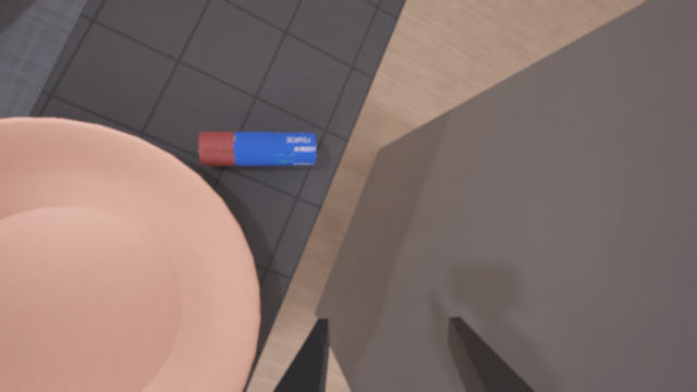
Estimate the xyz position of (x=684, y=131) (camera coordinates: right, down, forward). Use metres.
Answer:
(0.230, -0.044, 0.221)

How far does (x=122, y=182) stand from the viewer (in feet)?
0.615

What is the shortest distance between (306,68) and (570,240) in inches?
9.93

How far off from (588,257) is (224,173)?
275mm

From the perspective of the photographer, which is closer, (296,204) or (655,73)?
(296,204)

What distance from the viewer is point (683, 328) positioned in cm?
18.1

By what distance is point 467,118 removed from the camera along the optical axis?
1.732 feet

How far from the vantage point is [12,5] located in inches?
7.40

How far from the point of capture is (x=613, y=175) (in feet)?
0.839

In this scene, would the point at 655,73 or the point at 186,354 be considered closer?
the point at 186,354

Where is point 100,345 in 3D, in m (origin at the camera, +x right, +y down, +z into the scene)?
(-0.144, 0.087, 0.188)

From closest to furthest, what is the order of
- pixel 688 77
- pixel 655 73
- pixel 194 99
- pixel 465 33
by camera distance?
1. pixel 194 99
2. pixel 688 77
3. pixel 655 73
4. pixel 465 33

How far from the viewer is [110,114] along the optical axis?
19.8cm

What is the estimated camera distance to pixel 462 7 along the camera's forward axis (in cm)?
109.2

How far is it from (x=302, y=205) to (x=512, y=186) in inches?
10.06

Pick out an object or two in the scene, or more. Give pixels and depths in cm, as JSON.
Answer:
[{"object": "plate", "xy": [117, 267], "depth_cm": 19.1}, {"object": "battery", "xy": [256, 148], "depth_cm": 19.8}]

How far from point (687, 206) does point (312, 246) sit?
31.81 inches

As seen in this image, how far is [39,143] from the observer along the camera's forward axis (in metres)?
0.174
